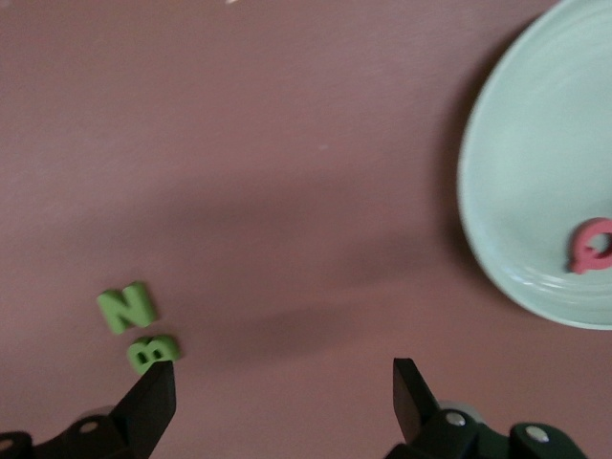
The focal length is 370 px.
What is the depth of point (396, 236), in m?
0.241
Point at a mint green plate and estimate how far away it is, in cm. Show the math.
Position in the image: (536, 162)
Edge pixels: (535, 22), (535, 312)
Size in the image = 312 - 22 = 290 px
Physical size ~ 15.9 cm
Depth = focal length * physical size / size in the image = 370 * 15.9 / 290 = 20.3 cm
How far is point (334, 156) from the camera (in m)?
0.229
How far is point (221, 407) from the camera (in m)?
0.281
